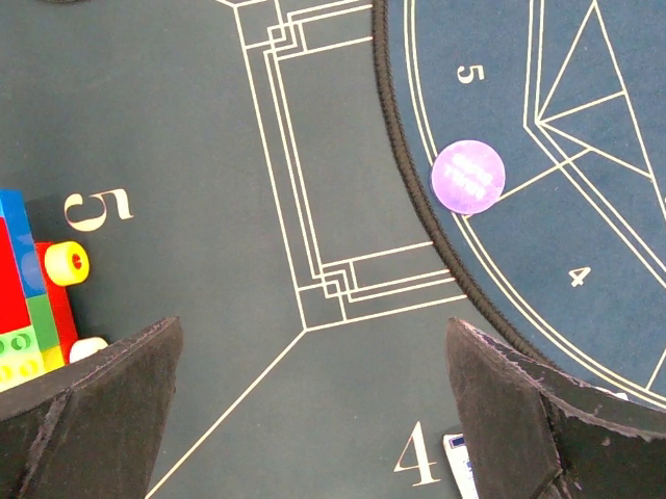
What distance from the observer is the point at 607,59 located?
285 mm

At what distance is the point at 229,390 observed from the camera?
11.97 inches

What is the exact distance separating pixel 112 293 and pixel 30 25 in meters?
0.19

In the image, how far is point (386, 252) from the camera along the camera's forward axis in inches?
11.69

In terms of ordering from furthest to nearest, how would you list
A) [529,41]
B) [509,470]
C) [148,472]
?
[529,41], [148,472], [509,470]

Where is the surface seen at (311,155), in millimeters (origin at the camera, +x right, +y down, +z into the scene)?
(-14, -62, 295)

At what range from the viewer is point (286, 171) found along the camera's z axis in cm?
29.6

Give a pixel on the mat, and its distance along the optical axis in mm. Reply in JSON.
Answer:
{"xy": [310, 417], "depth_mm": 303}

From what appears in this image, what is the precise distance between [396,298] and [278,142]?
13.0cm

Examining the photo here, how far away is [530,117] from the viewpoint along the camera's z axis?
0.944 feet

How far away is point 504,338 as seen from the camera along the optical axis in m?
0.30

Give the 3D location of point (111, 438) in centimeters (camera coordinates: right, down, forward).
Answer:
(-5.0, 4.2, 10.0)

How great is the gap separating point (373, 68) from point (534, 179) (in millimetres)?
128

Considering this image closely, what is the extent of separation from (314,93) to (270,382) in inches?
7.69

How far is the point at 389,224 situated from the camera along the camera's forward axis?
296 millimetres

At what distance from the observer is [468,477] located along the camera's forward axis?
286mm

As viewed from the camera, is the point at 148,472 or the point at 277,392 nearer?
the point at 148,472
